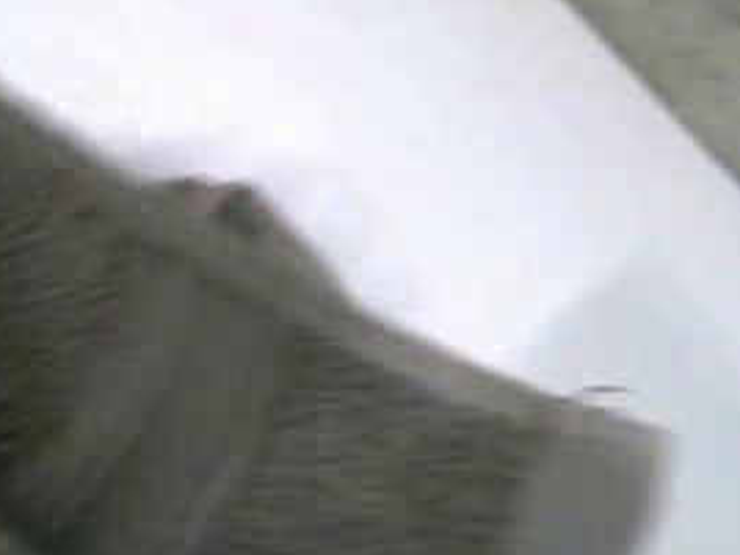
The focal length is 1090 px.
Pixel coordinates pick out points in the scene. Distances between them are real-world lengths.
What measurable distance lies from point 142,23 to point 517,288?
0.554 feet

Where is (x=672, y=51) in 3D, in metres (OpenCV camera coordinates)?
(0.180, -0.137, 0.668)

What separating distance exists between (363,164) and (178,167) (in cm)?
9.0

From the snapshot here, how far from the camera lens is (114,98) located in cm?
32.8

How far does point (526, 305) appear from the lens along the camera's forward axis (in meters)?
0.416

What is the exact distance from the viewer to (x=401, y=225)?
1.289 ft

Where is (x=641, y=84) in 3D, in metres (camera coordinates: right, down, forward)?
(0.164, -0.118, 0.677)

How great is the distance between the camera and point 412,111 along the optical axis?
1.480 ft

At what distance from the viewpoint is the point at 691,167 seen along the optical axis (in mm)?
638

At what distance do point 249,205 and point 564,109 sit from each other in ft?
0.881

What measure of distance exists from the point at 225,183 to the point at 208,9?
0.091 metres

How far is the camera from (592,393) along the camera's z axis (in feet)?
1.338

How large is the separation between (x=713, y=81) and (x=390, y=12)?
0.832 feet

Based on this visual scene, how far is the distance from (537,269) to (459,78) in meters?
0.111

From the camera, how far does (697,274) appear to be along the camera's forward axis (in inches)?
21.22

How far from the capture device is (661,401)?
436mm

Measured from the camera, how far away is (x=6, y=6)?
0.319 metres

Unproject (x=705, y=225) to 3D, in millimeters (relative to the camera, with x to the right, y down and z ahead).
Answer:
(171, -29, 590)
